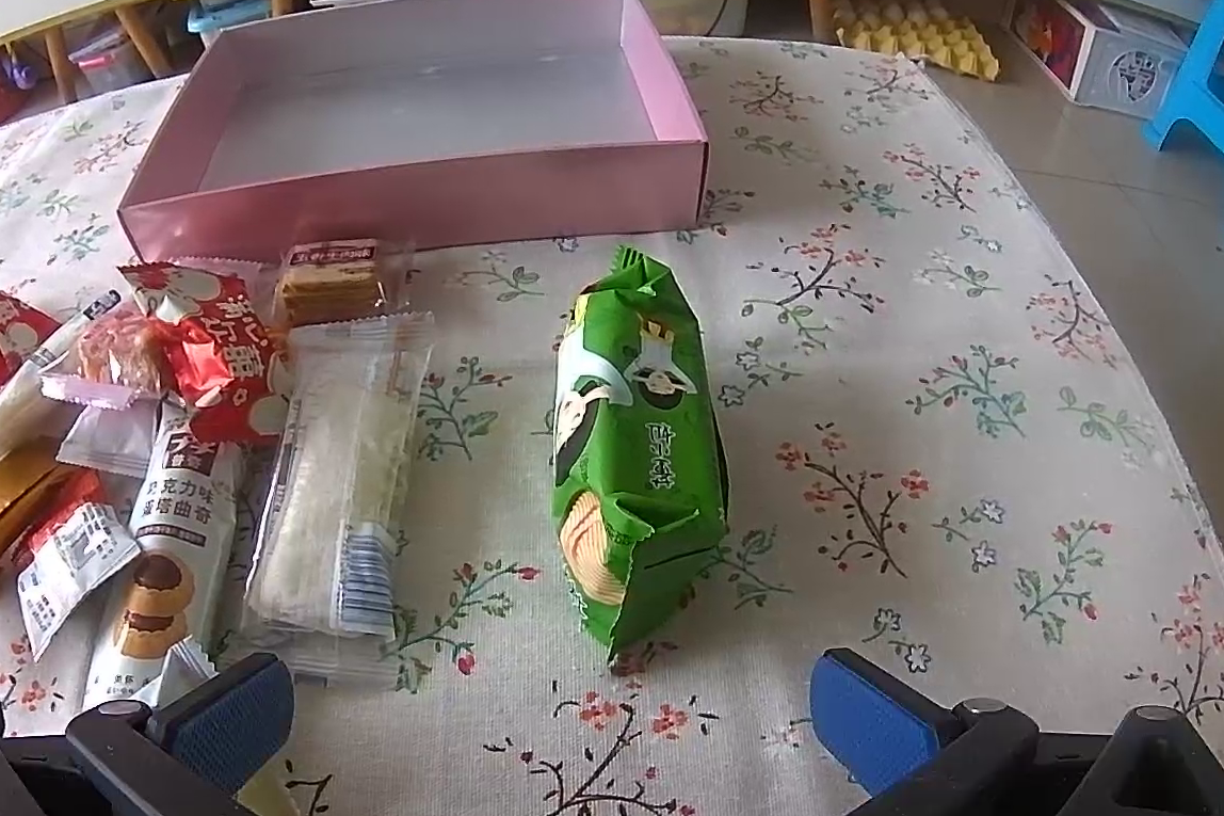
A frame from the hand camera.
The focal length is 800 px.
> From the viewpoint of the camera, is the pale bar to the right or left of the green cracker pack?
left
> With respect to the pink box at (x=447, y=184), what is the relative position of the pale bar at (x=351, y=477) along the camera's left/right, up/down and forward/back axes?
1.9 cm left, then 11.6 cm down, then 6.5 cm back
> relative to the pink box at (x=447, y=184), is the green cracker pack down or up in the photo
down
